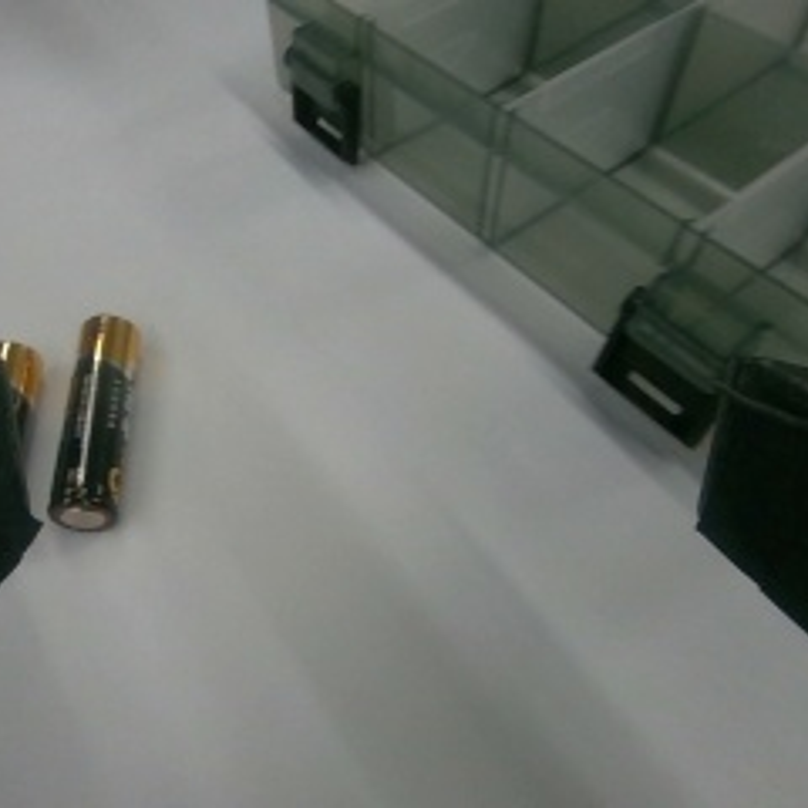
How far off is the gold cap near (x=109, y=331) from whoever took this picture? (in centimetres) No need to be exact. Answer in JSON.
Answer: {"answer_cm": 17}
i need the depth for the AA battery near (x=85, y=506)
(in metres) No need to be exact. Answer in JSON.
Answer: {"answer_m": 0.15}
